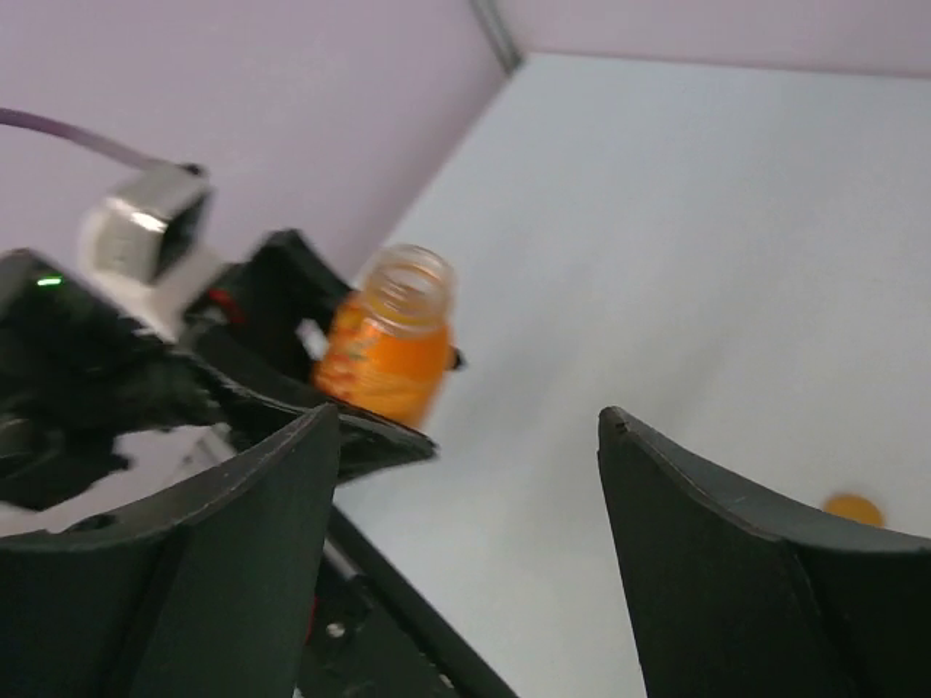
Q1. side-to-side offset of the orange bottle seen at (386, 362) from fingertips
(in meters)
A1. 0.04 meters left

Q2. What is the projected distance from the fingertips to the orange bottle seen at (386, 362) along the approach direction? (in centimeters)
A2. ~8 centimeters

